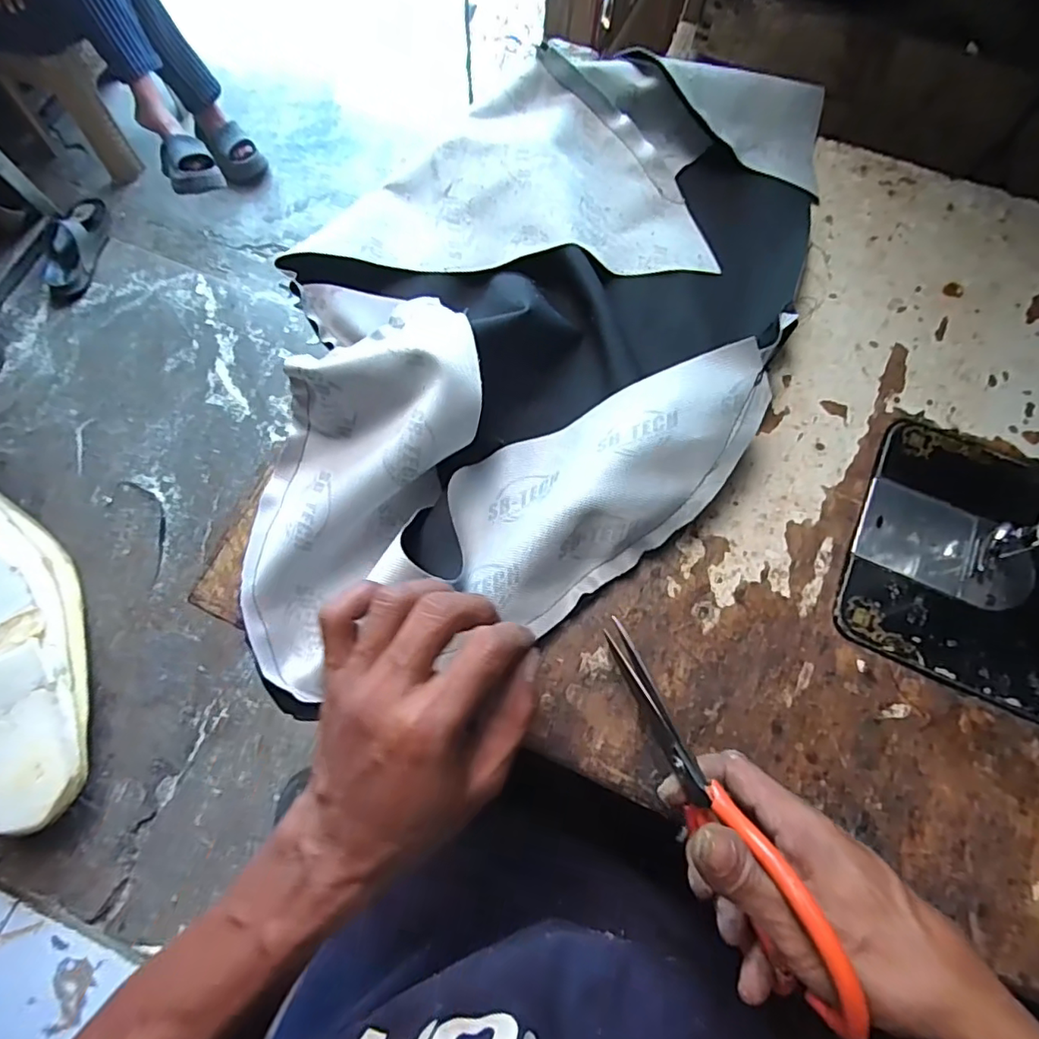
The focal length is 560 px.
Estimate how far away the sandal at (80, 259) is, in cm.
130.6
